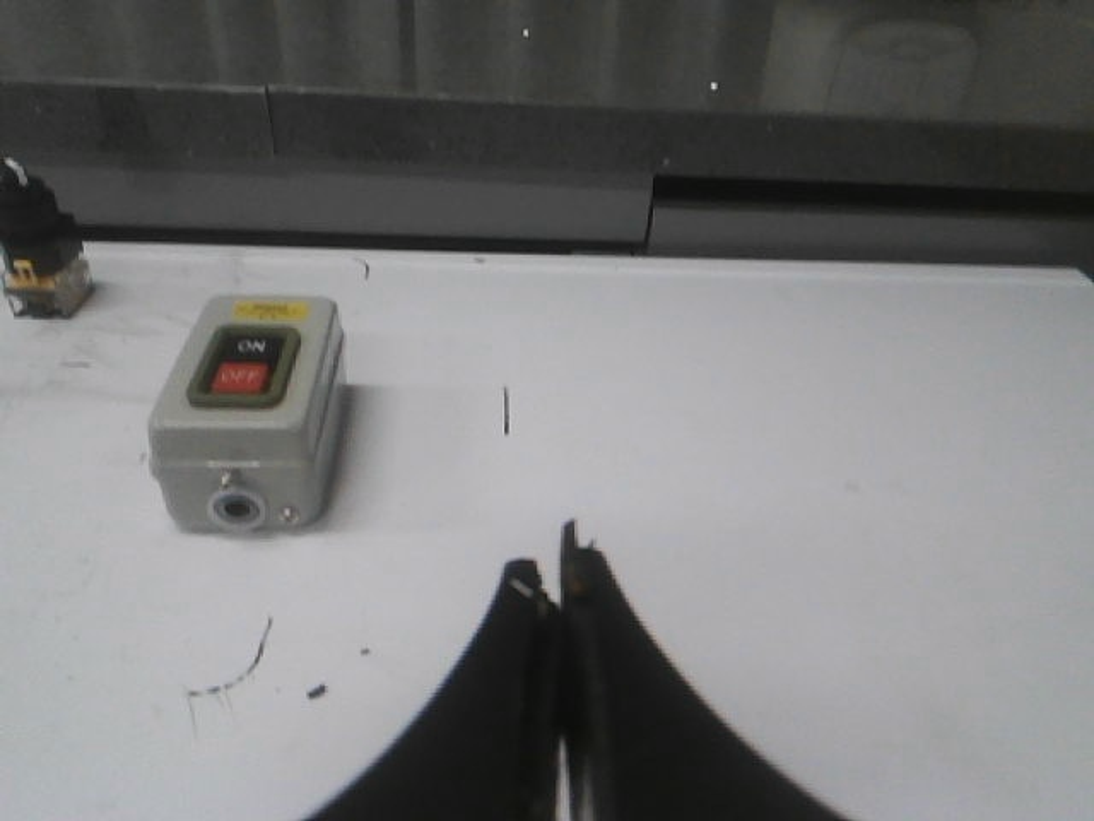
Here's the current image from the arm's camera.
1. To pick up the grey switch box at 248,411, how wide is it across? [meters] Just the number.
0.078
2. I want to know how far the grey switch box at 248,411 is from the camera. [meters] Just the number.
0.303
